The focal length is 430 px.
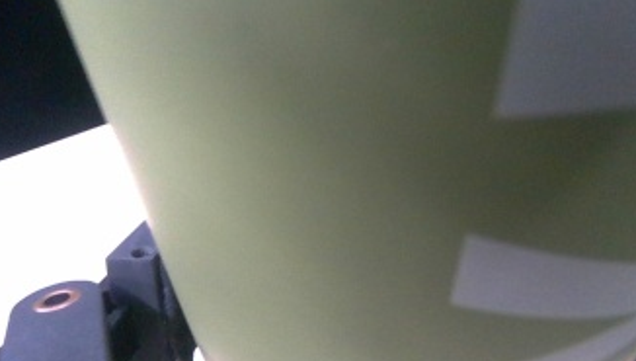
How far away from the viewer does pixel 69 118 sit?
1.789 ft

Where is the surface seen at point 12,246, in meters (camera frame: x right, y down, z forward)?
(-0.245, 0.053, 0.356)

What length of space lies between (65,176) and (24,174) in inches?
1.63

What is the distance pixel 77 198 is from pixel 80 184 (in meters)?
0.02

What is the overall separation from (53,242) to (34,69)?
10.08 inches

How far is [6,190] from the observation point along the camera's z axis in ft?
1.36

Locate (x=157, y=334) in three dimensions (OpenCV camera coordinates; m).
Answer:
(-0.028, 0.027, 0.076)

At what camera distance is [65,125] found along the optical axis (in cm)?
54.5

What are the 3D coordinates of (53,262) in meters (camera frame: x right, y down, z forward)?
(-0.204, 0.063, 0.341)

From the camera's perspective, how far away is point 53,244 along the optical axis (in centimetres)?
35.6

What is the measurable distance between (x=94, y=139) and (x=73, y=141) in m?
0.02

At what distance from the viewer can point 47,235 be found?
1.200ft

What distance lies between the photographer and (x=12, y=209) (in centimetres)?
39.2

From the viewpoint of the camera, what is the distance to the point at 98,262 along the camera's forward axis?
34.0 cm

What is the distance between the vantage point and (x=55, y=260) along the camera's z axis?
0.34 m

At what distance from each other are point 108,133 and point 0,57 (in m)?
0.14

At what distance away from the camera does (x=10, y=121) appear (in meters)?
0.51
